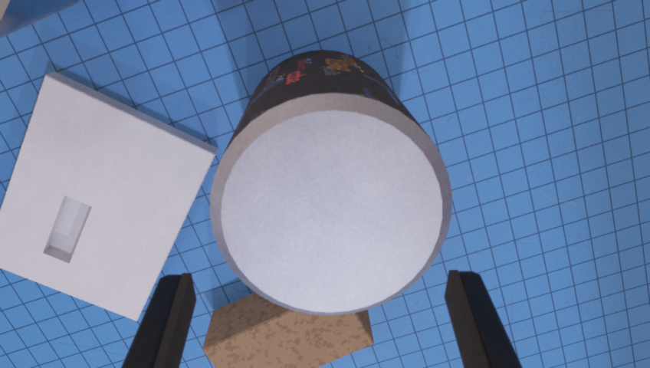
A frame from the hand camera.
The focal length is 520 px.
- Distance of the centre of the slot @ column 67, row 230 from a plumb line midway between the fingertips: 14 cm
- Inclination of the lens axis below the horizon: 69 degrees
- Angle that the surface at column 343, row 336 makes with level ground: 0 degrees
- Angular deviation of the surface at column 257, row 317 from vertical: 0 degrees
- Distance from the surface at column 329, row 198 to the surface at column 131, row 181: 14 cm
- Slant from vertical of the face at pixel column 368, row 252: 90 degrees
